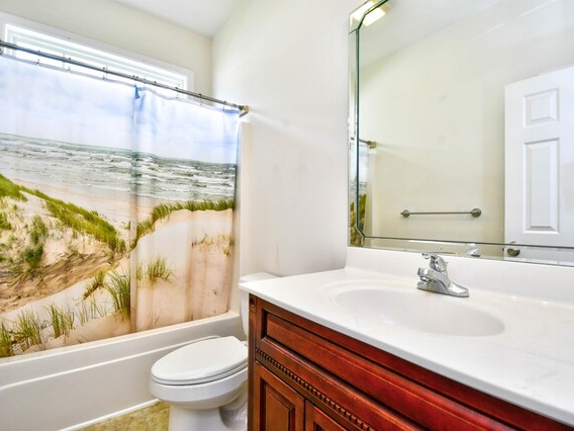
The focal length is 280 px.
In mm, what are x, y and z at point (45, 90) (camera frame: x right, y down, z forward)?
(-1273, -661, 1534)

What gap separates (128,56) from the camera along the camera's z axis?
7.19 ft

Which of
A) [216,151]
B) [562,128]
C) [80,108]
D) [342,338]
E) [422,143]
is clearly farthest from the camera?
[216,151]

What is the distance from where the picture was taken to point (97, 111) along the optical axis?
1658mm

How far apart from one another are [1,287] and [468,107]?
2.18 meters

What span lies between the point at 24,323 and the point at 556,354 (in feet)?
6.76

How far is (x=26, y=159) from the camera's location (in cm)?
148

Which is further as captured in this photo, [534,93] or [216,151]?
[216,151]

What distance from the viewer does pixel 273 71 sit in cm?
173

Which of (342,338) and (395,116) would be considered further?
(395,116)

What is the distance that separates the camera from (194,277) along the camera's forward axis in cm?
191

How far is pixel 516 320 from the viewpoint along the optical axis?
0.59 m

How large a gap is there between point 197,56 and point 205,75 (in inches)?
6.4

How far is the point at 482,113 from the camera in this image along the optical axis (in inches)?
34.8

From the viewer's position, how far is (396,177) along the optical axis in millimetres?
1134

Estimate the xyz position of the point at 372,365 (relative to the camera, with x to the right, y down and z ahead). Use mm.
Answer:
(169, 296, 546)

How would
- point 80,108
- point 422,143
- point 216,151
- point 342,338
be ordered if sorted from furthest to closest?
point 216,151 → point 80,108 → point 422,143 → point 342,338

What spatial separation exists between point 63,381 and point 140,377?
13.7 inches

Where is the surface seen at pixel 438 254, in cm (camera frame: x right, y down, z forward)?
(50, 13, 90)

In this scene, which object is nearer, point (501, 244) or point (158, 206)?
point (501, 244)

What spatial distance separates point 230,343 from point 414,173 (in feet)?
3.94

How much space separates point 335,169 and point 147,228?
120 cm

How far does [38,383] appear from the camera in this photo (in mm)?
1380
